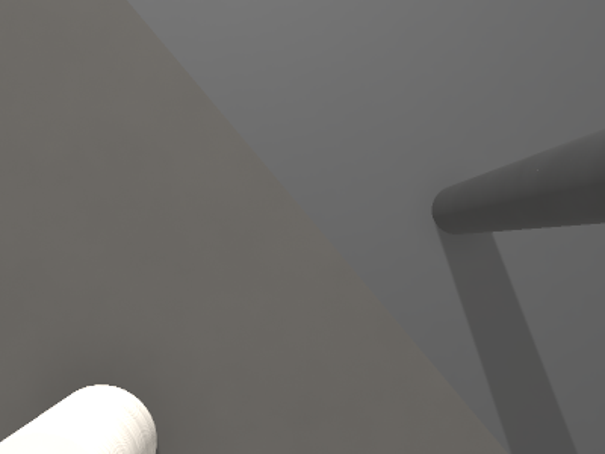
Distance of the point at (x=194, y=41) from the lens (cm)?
127.2 cm.

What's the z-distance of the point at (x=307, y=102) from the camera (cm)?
127.4 cm.

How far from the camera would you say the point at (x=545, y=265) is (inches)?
50.2 in.

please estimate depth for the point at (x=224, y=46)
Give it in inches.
50.1 in.

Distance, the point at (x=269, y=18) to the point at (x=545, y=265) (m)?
0.677 m.

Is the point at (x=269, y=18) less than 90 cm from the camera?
No.

